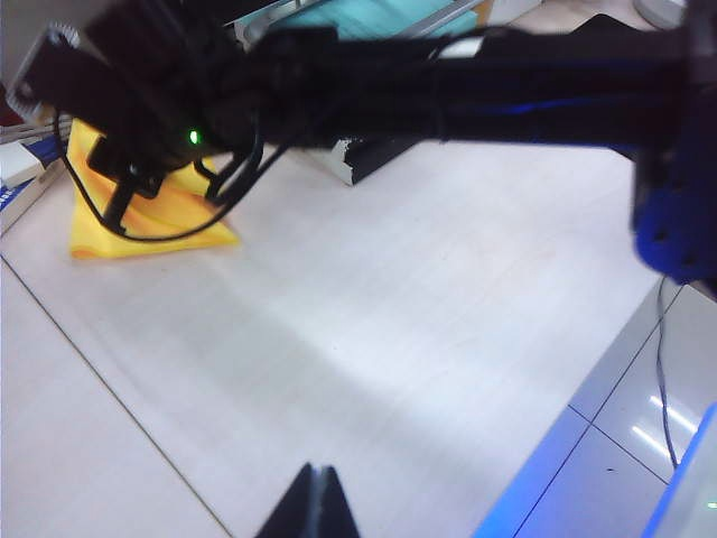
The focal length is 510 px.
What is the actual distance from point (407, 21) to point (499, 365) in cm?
42.8

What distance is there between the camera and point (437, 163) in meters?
0.636

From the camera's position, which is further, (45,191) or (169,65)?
(45,191)

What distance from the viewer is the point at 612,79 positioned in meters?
0.235

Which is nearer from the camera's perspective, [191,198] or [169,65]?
[169,65]

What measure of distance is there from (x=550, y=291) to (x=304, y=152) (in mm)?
328

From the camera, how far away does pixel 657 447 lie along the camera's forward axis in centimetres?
121.6

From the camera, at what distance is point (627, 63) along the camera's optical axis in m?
0.229

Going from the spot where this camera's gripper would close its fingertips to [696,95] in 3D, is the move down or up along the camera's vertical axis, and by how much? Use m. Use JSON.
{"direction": "up", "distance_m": 0.111}

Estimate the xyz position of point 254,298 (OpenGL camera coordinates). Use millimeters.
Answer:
(-110, -28, -496)

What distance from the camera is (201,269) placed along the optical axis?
50.8 centimetres

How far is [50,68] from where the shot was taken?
1.117 ft

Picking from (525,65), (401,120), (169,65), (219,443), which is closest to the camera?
(525,65)

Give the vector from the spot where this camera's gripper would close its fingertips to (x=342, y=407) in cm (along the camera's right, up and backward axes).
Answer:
(-1.3, -8.1, -34.8)

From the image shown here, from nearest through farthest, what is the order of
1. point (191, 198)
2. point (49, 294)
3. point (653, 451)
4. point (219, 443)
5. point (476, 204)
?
point (219, 443) < point (49, 294) < point (191, 198) < point (476, 204) < point (653, 451)

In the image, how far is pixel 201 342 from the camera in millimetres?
463

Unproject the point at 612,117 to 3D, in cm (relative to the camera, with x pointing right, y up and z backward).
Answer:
(11.6, 7.3, -24.2)

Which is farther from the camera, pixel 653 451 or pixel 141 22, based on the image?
pixel 653 451

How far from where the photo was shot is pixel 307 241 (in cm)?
54.3

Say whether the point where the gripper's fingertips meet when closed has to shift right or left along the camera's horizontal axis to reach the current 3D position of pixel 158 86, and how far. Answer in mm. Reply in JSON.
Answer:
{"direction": "left", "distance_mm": 120}

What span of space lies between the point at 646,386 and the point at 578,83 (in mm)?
1290

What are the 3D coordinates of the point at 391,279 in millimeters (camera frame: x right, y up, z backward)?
(24, -10, -526)

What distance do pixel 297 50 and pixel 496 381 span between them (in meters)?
0.333

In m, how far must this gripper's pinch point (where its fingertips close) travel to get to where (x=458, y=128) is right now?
0.218

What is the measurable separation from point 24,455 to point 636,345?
1.391m

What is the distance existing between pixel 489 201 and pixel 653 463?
3.120 ft

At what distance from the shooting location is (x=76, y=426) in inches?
16.14
